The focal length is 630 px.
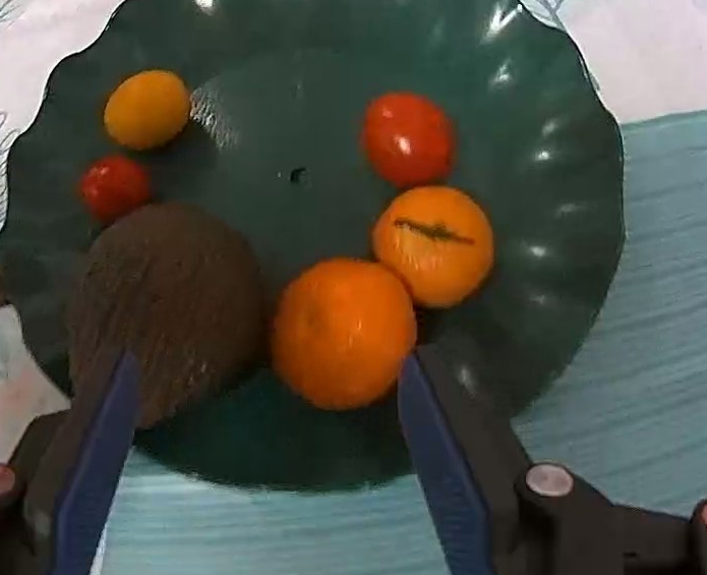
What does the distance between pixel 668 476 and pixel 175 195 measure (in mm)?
216

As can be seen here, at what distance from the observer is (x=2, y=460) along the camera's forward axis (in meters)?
0.207

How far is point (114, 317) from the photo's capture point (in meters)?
0.168

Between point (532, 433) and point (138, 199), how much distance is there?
16.7 centimetres

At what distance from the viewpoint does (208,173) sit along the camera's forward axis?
0.789 feet

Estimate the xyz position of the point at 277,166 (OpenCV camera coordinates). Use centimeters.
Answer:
(-3.0, -4.7, 23.9)

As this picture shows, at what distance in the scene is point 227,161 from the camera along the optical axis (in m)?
0.242

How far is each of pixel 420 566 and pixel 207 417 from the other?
0.281 feet

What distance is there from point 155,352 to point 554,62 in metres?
0.185

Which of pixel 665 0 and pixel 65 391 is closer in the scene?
pixel 65 391

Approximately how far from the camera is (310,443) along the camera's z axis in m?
0.187

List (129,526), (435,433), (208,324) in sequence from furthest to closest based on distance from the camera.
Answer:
1. (129,526)
2. (208,324)
3. (435,433)

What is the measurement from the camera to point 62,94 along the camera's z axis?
240 millimetres

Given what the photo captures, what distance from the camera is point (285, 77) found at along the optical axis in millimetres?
255

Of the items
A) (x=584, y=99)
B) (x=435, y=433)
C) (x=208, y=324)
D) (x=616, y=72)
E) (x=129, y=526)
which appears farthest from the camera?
(x=616, y=72)

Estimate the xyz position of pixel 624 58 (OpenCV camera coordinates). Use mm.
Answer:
(131, -102, 261)

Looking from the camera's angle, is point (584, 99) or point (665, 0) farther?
point (665, 0)

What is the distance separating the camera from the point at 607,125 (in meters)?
0.214

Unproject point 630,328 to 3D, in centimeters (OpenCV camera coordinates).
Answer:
(10.3, 1.8, 21.5)

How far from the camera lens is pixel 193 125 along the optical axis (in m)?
0.249

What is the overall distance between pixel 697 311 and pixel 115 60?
0.879ft

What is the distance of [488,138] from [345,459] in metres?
0.133

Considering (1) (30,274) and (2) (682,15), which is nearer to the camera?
(1) (30,274)
